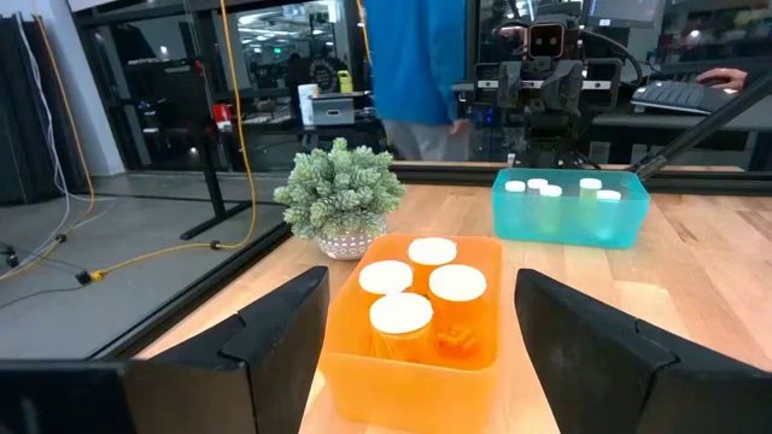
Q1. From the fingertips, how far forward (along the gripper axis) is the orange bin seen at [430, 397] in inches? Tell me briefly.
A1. Approx. 3.9 inches.

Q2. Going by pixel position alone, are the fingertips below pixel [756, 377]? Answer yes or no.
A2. No.

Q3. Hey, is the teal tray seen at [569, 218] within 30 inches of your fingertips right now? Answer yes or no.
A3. yes

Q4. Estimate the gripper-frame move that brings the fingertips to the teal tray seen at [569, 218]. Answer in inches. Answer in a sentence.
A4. It's 8.4 inches right, 4.2 inches down and 14.1 inches forward in the gripper's frame.

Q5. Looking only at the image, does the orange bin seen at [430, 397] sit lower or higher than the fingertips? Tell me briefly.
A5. The orange bin seen at [430, 397] is lower in the image.

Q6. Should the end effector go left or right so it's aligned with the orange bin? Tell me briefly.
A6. Right, as far as I can tell.

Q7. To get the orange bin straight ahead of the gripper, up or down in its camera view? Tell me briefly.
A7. Looks like down.

